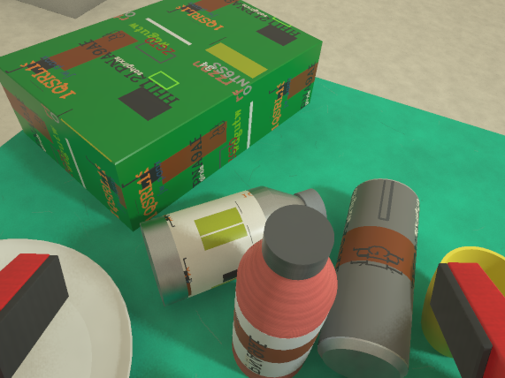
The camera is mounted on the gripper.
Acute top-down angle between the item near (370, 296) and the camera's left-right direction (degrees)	71 deg
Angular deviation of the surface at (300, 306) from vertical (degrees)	25 deg
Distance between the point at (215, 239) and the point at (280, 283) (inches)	3.4in
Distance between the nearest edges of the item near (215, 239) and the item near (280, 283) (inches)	0.6in
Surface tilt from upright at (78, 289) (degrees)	70 deg
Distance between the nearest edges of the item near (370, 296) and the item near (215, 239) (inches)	0.6in
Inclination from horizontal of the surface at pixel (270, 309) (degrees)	65 deg
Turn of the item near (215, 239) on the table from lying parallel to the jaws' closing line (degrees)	28 deg
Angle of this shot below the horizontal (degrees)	50 deg
